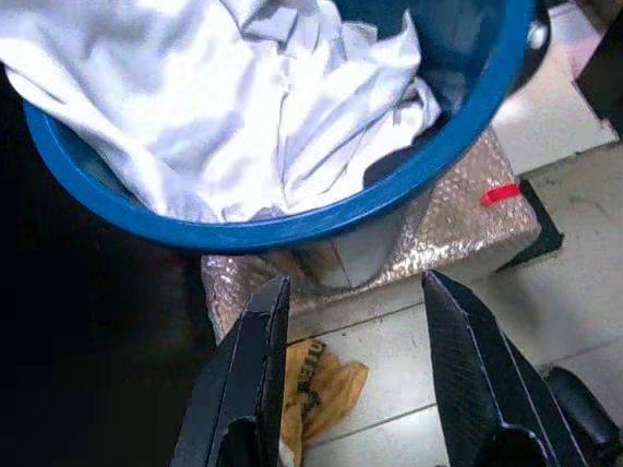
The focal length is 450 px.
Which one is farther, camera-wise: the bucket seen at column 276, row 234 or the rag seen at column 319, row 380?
the rag
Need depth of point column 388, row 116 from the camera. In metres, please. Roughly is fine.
0.32 metres
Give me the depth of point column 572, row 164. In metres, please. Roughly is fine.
0.74 metres
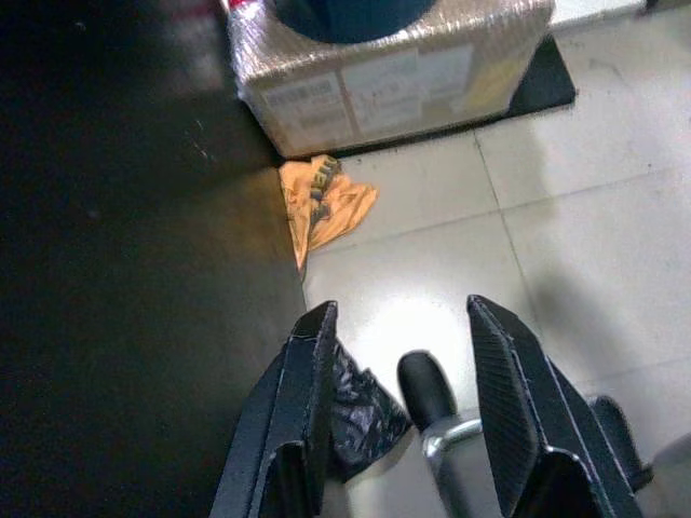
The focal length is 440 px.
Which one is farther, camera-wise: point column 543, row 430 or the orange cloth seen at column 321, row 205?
the orange cloth seen at column 321, row 205
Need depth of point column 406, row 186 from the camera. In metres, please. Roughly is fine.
0.73 metres
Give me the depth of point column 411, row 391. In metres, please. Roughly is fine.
0.62 metres
